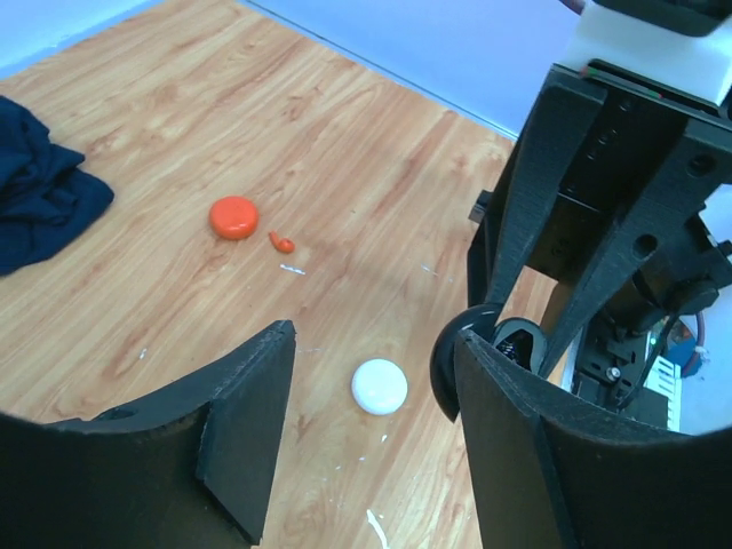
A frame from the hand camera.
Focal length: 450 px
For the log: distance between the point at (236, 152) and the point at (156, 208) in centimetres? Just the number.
11.9
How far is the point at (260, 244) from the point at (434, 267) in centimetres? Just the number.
18.9
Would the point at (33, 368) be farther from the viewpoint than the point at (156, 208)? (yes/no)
no
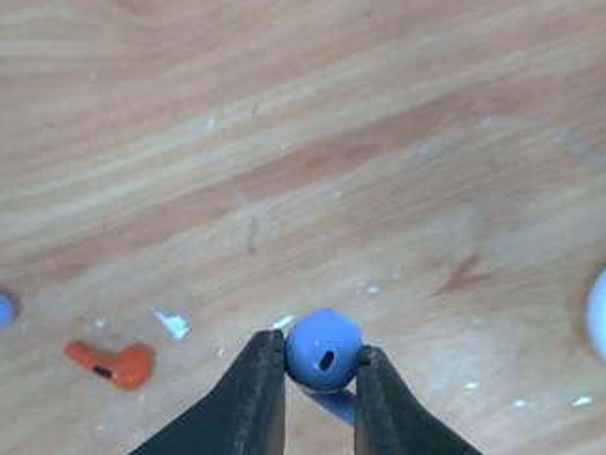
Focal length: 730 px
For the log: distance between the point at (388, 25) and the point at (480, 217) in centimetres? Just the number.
8.6
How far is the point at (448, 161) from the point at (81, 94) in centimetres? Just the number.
14.7
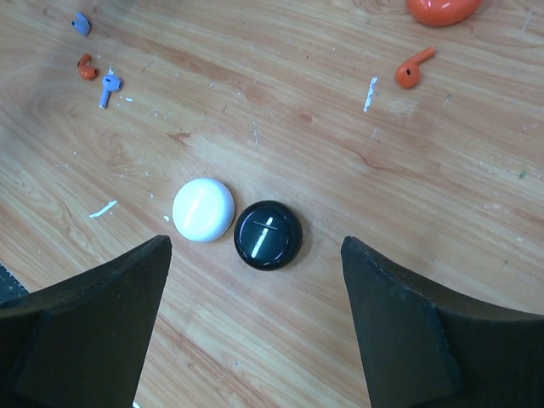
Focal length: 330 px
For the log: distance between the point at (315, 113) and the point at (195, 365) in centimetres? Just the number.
21.0
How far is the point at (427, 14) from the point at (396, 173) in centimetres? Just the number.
10.7
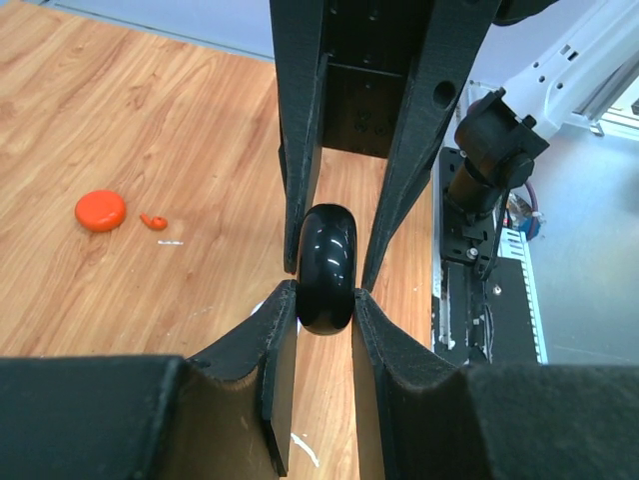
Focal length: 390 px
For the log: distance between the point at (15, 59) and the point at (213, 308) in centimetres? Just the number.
48.7
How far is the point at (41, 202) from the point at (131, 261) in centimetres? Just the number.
13.0
